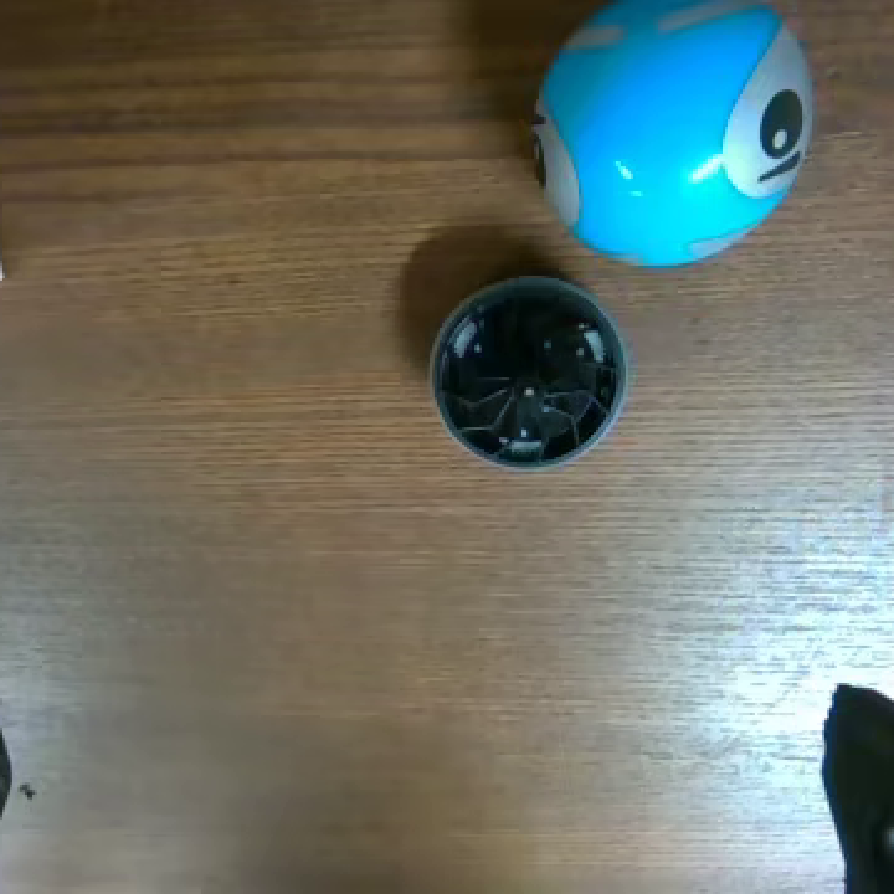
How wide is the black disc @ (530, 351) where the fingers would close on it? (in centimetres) 5.1 cm
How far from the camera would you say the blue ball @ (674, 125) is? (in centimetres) 16.2 cm
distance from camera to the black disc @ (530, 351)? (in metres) 0.209 m
